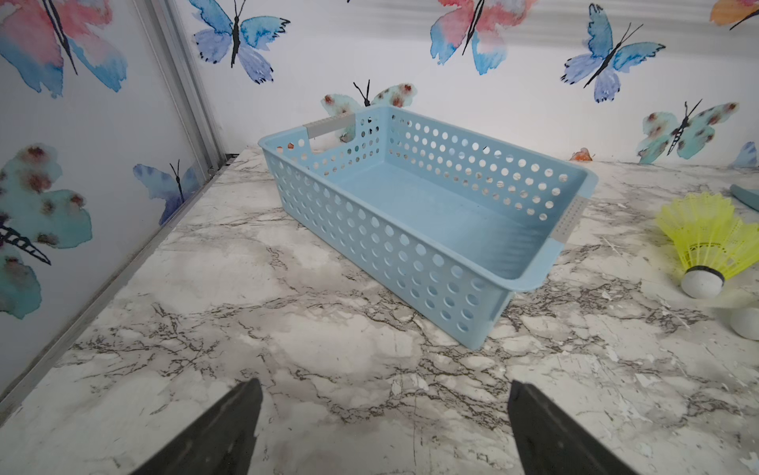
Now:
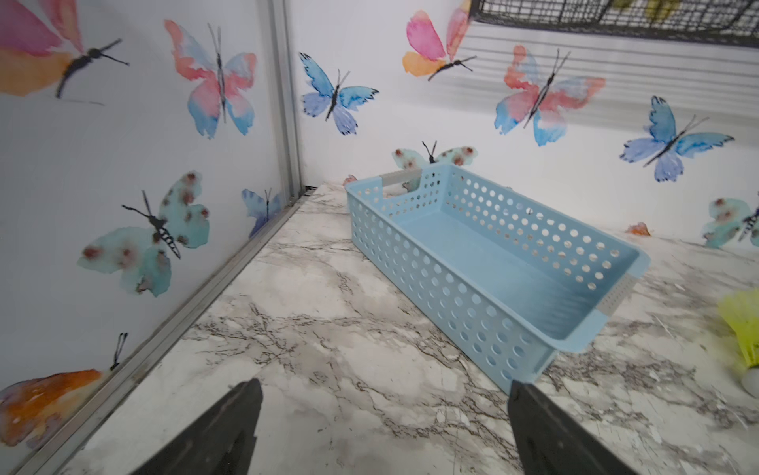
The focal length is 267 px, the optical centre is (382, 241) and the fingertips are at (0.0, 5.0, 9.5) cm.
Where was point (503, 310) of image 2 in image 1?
[451, 257]
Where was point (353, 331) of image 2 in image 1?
[289, 312]
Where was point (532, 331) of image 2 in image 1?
[483, 275]
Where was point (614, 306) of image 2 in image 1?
[568, 232]
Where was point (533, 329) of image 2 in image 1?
[485, 273]
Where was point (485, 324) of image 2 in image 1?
[434, 276]
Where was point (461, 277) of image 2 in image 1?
[402, 227]
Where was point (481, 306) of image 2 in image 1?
[427, 257]
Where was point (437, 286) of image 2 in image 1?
[378, 243]
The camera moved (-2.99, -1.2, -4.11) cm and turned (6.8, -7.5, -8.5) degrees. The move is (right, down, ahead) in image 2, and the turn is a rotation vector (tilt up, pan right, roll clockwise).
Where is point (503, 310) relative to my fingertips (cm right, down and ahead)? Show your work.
In image 1: (451, 257)
Lens distortion: small
Corrected for the turn = (451, 257) rotated by (-6.8, 7.5, 8.5) degrees = (485, 304)
Parallax in x = 485 − 503 = -18 px
Pixels from centre = 485 − 382 = 103 px
Depth = (focal length × move right − pixels from centre × move ahead) / parallax = (267 × (-2.99) − 103 × (-4.11)) / (-18) = (-798.33 − (-423.33)) / (-18) = -375 / (-18) = 20.8 cm
Right of the camera ≈ 9.4 cm
Down from the camera ≈ 5.0 cm
From the fingertips = (right, down, depth) − fingertips = (9.4, 5.0, 20.8) − (0.0, 5.0, 9.5) = (9.4, 0.0, 11.3) cm
Between the fingers? no
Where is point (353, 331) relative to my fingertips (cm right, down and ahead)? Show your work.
In image 1: (289, 312)
Lens distortion: small
Corrected for the turn = (289, 312) rotated by (-6.8, 7.5, 8.5) degrees = (312, 331)
Parallax in x = 312 − 353 = -41 px
Pixels from centre = 312 − 382 = -70 px
Depth = (focal length × move right − pixels from centre × move ahead) / parallax = (267 × (-2.99) − (-70) × (-4.11)) / (-41) = (-798.33 − 287.7) / (-41) = -1086.03 / (-41) = 26.5 cm
Right of the camera ≈ -2.9 cm
Down from the camera ≈ 8.4 cm
From the fingertips = (right, down, depth) − fingertips = (-2.9, 8.4, 26.5) − (0.0, 5.0, 9.5) = (-2.9, 3.4, 17.0) cm
Between the fingers? no
